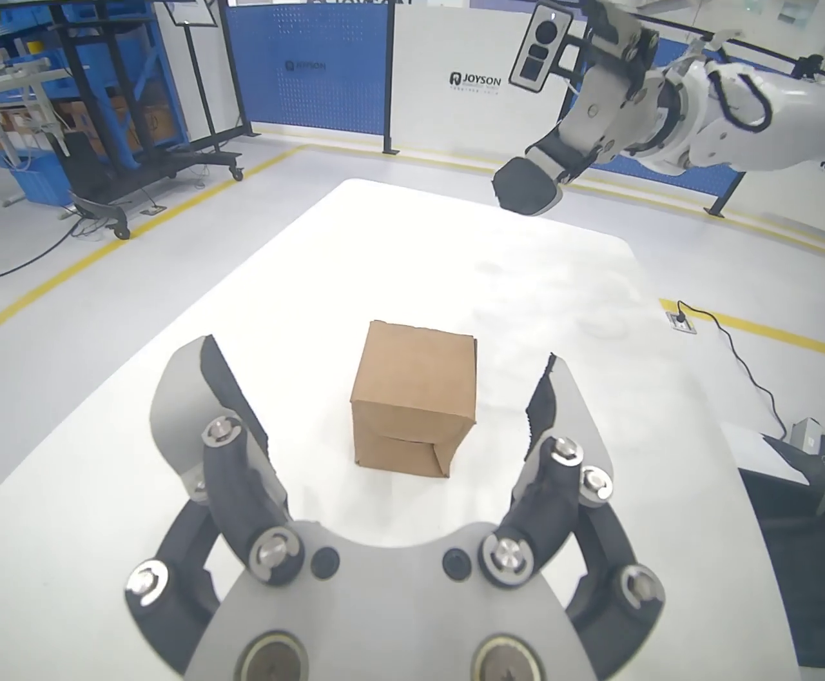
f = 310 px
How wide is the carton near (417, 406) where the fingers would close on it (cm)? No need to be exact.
8 centimetres.
